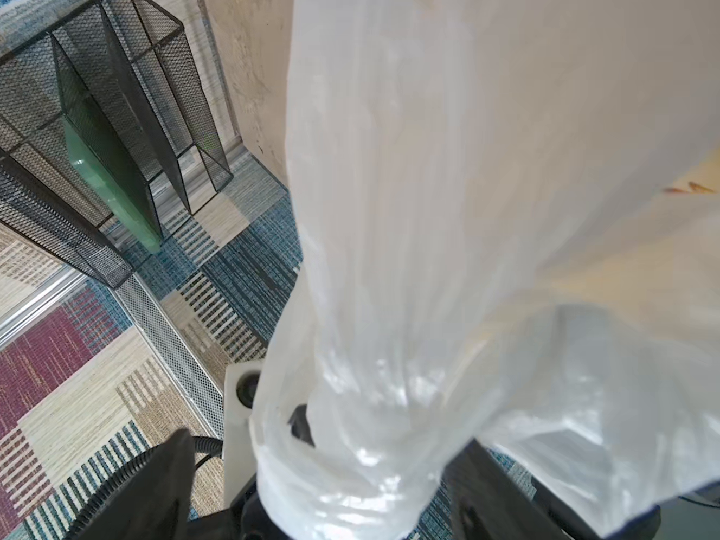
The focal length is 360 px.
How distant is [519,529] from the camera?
0.229ft

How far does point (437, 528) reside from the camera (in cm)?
69.3

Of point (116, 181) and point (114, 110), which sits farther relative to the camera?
point (114, 110)

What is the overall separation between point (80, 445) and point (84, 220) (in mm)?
384

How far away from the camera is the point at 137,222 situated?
53.8 cm

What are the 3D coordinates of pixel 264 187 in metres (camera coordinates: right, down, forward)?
(-0.231, -0.185, 0.841)

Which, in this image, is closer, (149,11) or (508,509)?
(508,509)

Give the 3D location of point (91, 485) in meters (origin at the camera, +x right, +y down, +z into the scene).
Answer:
(-0.478, 0.356, 0.620)

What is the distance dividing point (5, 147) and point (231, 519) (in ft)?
1.859

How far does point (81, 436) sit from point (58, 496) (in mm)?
91

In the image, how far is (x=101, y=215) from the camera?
0.617 meters

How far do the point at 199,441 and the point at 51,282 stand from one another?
581mm

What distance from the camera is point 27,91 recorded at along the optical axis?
1.376ft

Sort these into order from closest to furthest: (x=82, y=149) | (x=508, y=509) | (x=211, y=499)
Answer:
1. (x=508, y=509)
2. (x=82, y=149)
3. (x=211, y=499)

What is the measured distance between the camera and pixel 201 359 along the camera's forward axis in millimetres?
675

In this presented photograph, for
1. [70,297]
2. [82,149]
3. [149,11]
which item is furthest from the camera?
[70,297]

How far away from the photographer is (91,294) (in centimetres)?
71.4

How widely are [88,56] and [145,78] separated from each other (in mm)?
102

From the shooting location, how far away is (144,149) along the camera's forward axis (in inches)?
25.05

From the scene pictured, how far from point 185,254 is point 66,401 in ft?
1.109

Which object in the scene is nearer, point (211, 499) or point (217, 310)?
point (211, 499)

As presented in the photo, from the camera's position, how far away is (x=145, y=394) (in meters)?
0.674

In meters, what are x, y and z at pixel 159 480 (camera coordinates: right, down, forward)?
(-0.042, 0.040, 0.074)
